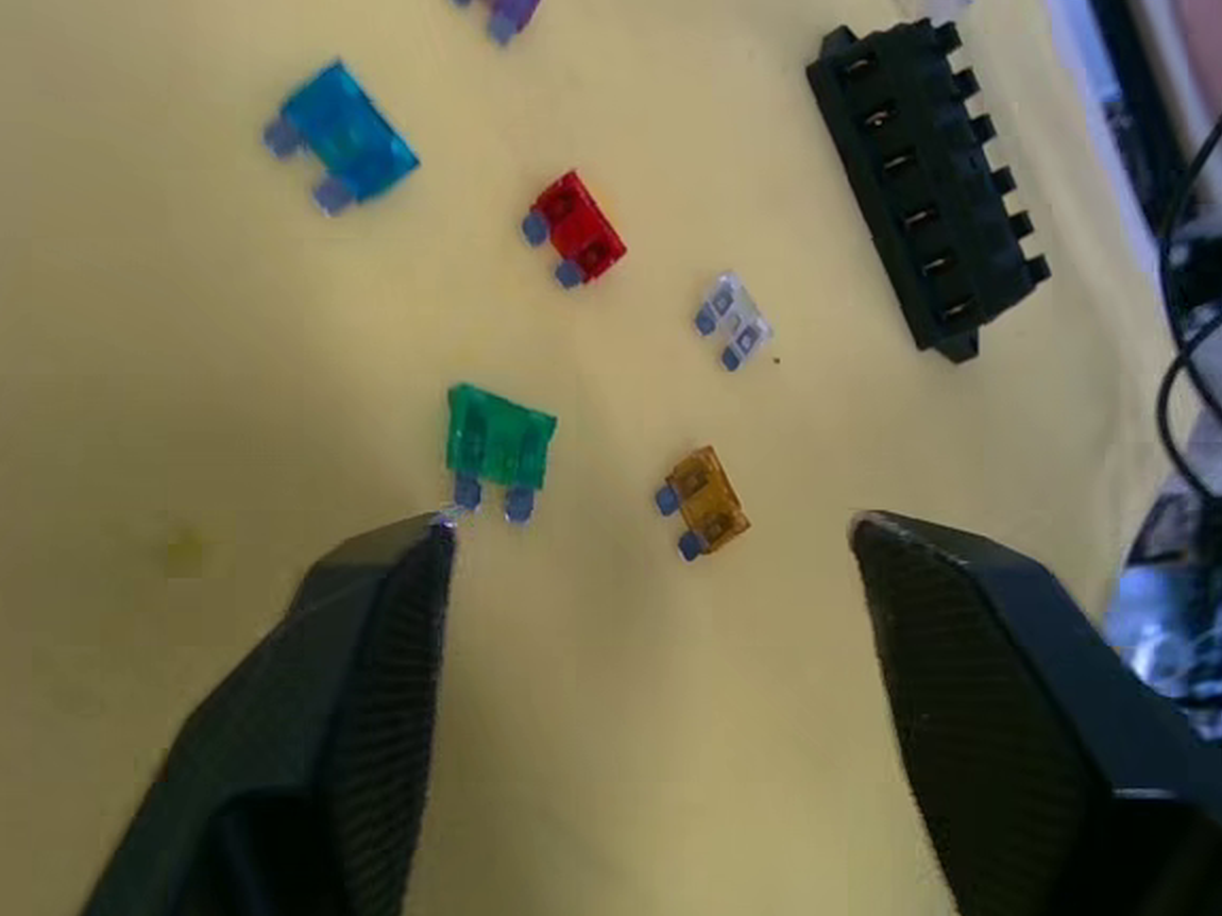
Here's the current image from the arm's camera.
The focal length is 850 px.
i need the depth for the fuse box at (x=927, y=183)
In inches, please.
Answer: 9.6 in.
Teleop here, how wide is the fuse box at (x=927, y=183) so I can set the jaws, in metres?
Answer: 0.039 m.
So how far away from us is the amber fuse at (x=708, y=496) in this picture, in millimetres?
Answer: 160 mm.
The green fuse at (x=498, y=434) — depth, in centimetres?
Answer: 12.8 cm.
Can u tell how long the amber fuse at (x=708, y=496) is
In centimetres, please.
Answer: 1.8 cm.
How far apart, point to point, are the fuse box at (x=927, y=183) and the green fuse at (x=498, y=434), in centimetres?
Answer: 18.1 cm.
